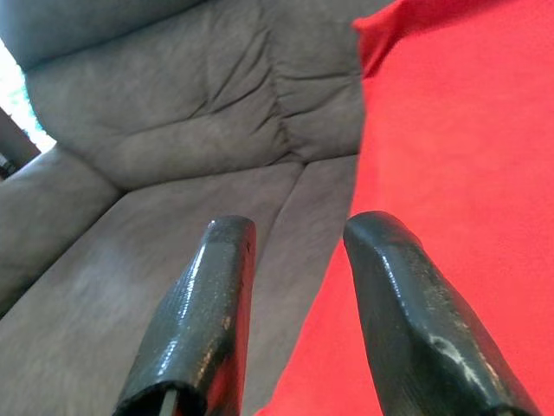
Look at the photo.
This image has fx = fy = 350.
Question: Tell me how far into the scene the red pillow near (x=433, y=174) sits, measured from the camera. Roughly is fine. Say it as you would aloud.
Answer: Thirty centimetres.

Question: closer to camera: the surface at (x=518, y=191) or the surface at (x=76, y=204)?
Answer: The surface at (x=518, y=191).

Question: What's the depth to the surface at (x=179, y=112)? Roughly is fine. Say it as you would aloud.
Answer: Seventy-one centimetres.

Question: At what distance from the camera does the surface at (x=301, y=393) appear? Roughly is fine. Say it as you would aloud.
Answer: Twenty-five centimetres.

Question: Depth estimate for the surface at (x=144, y=87), please. Roughly is fine. Say it as you would aloud.
Answer: Seventy-one centimetres.

